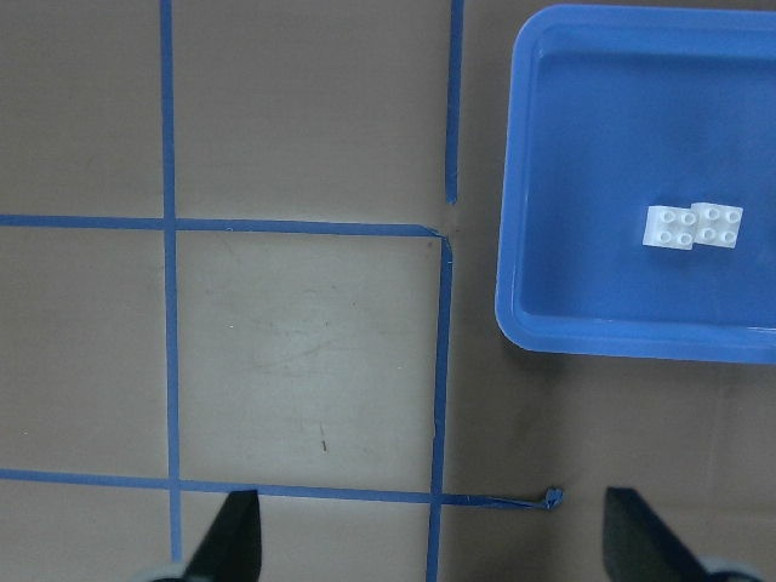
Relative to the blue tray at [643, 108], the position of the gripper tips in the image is lower.
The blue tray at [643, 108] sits 41 centimeters from the gripper's fingertips.
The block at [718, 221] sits 39 centimeters from the gripper's fingertips.
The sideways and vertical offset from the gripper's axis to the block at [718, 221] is 25 centimeters right and 8 centimeters up.
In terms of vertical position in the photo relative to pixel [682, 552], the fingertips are further up.
